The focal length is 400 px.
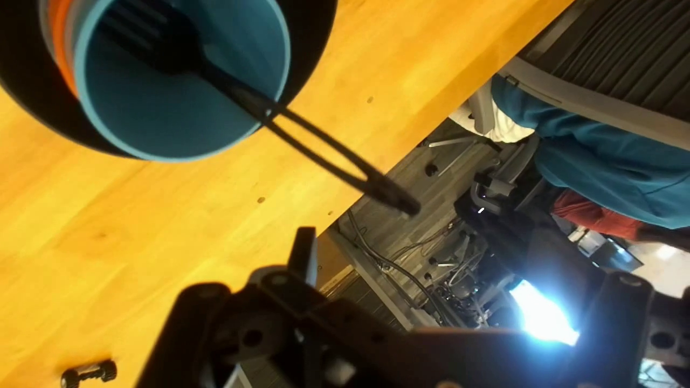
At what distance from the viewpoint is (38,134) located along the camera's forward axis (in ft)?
0.80

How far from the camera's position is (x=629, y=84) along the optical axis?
57.8 cm

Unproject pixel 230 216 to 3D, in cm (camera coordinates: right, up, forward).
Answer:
(-12.0, -2.1, 40.8)

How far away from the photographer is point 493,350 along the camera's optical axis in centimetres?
8.9

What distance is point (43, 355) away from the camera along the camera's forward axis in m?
0.37

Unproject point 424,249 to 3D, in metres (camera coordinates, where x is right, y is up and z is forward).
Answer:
(0.594, -0.407, 3.030)

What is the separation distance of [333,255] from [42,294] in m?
1.63

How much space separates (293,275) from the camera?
4.61 inches

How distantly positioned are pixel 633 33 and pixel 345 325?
0.70 m

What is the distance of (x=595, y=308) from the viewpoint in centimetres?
9.4

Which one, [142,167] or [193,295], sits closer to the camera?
[193,295]

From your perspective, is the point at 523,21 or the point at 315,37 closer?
the point at 315,37

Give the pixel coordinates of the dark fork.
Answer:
[323, 147]

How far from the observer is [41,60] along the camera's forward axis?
20.3 cm

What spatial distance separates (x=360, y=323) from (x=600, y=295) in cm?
6.3

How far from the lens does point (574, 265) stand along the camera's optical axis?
12.8 cm

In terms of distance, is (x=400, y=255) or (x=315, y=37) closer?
(x=315, y=37)

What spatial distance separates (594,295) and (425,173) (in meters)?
2.15
